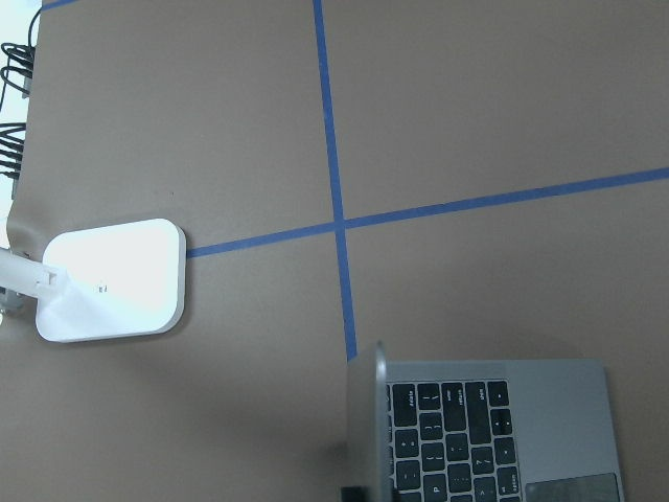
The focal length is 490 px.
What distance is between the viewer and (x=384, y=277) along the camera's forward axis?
1.506ft

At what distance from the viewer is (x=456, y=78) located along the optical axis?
0.498 m

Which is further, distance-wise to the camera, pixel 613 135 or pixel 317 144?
pixel 317 144

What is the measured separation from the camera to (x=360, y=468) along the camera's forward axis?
0.790 feet

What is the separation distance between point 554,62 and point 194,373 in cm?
46.9

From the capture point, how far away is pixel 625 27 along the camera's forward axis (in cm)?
46.9

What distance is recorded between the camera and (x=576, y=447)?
14.53 inches

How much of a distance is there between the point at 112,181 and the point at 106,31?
22.5 centimetres

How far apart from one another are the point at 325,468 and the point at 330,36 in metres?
0.453

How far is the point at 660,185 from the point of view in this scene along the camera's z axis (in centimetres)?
42.1

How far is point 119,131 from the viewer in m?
0.589

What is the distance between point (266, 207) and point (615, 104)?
351 mm

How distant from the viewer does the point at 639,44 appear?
461 mm

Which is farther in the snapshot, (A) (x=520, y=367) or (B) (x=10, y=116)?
(B) (x=10, y=116)

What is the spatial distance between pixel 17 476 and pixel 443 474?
0.439 m

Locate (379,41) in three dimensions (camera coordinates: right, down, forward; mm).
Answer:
(50, -232, 533)

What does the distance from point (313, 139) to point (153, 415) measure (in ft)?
1.066

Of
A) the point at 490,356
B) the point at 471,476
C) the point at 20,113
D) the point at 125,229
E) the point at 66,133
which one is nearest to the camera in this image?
the point at 471,476

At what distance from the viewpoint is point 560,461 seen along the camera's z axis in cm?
36.4

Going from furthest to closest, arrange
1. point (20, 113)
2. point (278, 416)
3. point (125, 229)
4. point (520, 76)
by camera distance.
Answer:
1. point (20, 113)
2. point (125, 229)
3. point (520, 76)
4. point (278, 416)

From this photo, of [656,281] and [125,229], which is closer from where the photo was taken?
[656,281]

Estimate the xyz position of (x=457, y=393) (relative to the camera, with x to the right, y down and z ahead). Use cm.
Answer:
(9.1, 10.4, 35.8)

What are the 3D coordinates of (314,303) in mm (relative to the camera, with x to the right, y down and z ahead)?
(-20, 49, 469)
